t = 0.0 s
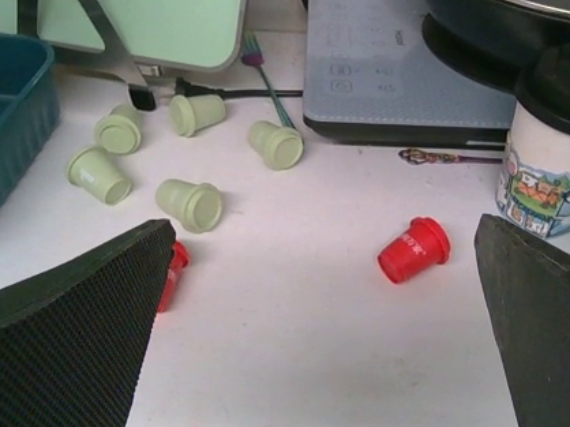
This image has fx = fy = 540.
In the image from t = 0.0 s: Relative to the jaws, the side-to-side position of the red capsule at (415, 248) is 6.5 cm right.
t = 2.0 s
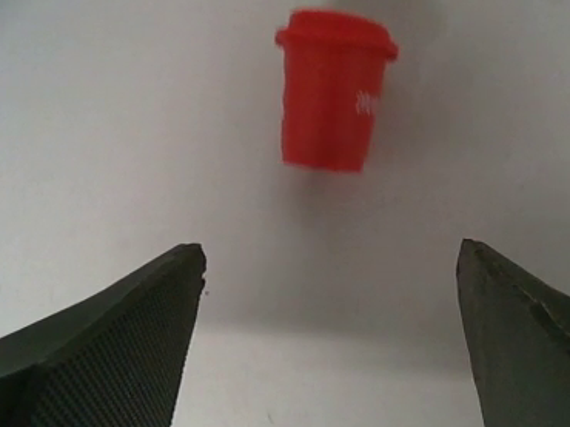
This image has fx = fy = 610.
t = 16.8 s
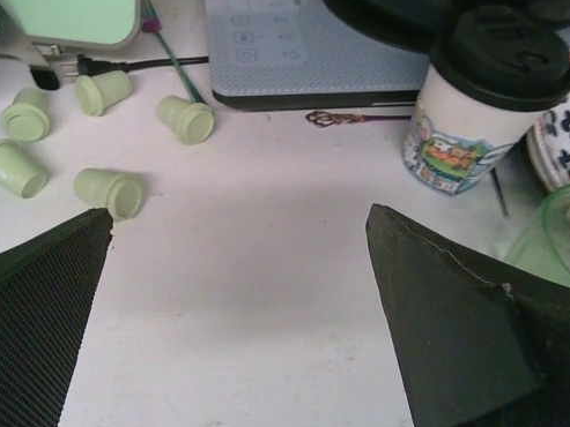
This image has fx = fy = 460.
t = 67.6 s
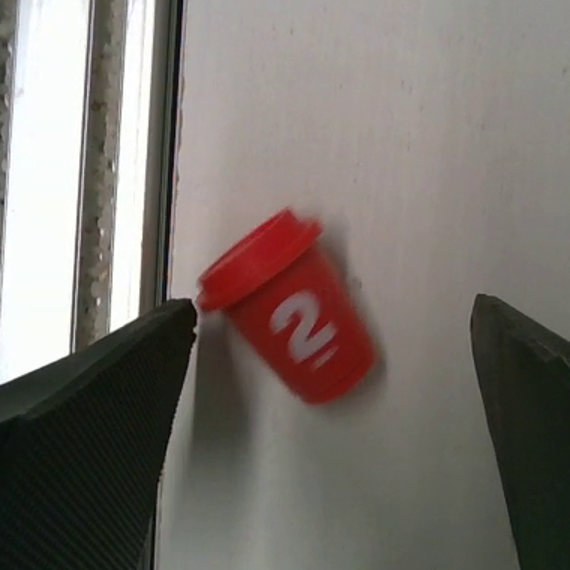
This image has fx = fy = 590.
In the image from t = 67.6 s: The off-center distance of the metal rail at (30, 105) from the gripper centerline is 7.5 cm left.
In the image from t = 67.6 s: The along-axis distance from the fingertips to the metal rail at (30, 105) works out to 4.7 cm.
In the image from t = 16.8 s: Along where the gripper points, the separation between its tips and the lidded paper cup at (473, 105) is 13.2 cm.
